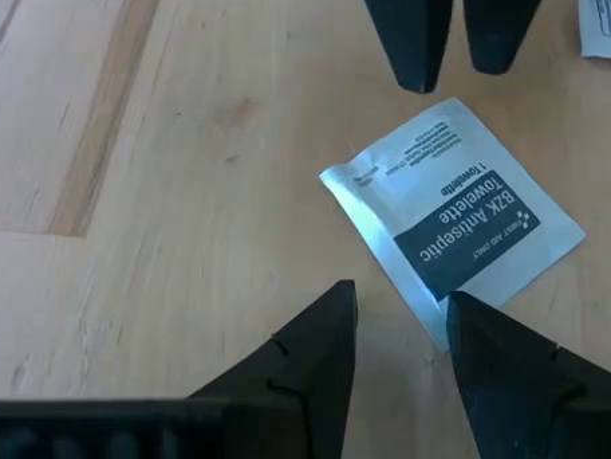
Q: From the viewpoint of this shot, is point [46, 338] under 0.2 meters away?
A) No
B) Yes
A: B)
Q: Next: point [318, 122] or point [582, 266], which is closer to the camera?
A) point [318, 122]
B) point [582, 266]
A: B)
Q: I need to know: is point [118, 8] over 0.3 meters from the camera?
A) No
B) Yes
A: A)
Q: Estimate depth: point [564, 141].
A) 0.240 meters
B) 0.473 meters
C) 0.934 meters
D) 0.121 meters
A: D)
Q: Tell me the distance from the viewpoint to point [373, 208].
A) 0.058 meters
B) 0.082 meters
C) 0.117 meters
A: C)
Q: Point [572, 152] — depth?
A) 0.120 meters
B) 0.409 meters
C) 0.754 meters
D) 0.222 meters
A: A)
